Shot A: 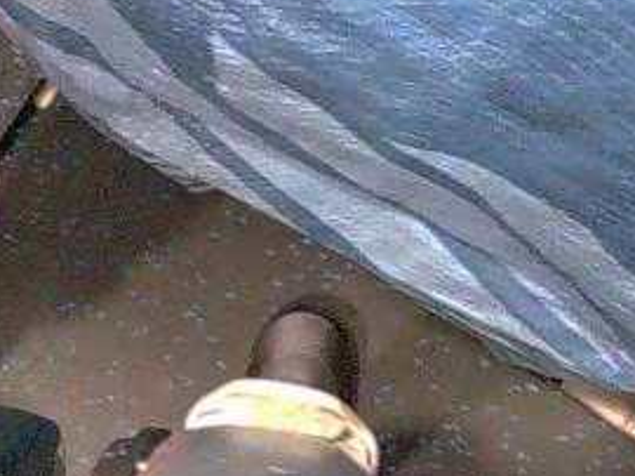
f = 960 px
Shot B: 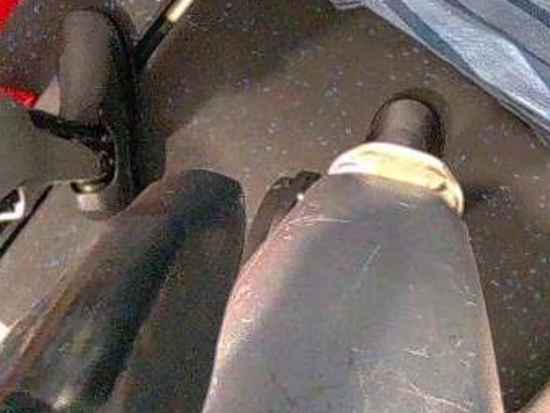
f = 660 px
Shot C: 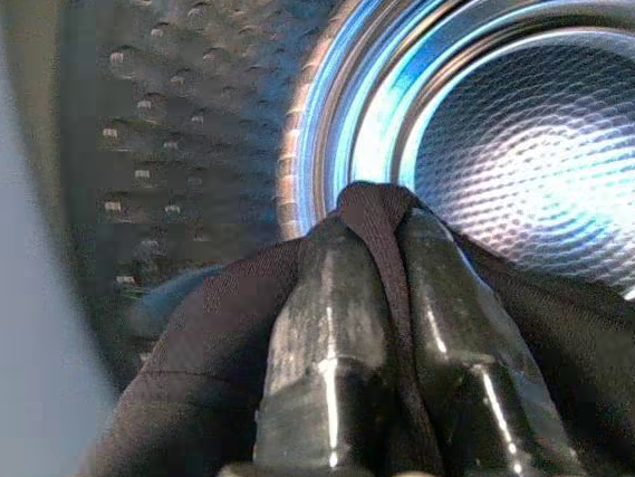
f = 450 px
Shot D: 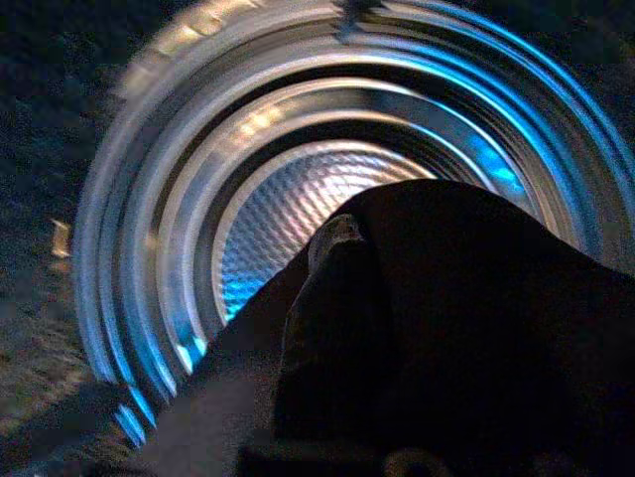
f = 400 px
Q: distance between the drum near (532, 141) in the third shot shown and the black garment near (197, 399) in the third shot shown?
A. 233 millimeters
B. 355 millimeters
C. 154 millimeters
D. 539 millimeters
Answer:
D
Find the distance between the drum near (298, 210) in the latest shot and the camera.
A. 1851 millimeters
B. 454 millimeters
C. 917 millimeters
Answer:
B
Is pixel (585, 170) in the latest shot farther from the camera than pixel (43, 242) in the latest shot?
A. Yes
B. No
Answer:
B
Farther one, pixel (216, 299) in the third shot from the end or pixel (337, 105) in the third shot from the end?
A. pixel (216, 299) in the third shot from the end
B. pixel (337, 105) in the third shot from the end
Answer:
B
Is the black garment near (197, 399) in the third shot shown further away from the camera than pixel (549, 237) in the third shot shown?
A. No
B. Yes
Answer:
A
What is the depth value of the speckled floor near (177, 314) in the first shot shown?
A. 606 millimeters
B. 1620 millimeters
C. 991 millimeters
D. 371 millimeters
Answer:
A
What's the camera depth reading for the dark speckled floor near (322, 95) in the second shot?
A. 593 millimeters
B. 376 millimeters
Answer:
A
